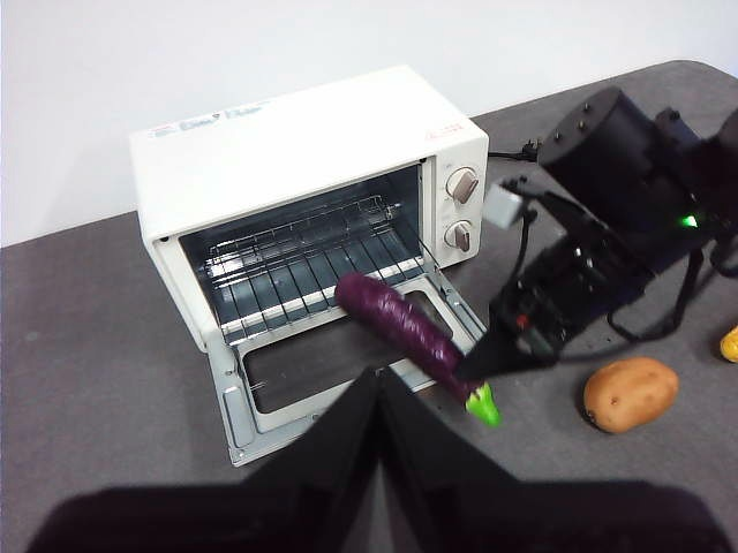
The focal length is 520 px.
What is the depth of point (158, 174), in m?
0.540
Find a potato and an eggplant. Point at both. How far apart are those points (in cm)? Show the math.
Potato: pixel (629, 392), depth ≈ 49.4 cm
Eggplant: pixel (375, 304), depth ≈ 51.1 cm
Difference in the image plane ≈ 25.2 cm
Depth difference = 51.1 - 49.4 = 1.7 cm
Straight-line distance = √(difference in the image plane² + depth difference²) = √(25.2² + 1.7²) = 25.3 cm
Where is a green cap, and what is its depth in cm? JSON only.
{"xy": [480, 403], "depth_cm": 47.3}
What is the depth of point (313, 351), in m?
0.622
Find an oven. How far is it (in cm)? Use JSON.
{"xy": [270, 198], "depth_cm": 49.8}
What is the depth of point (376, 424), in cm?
11.0
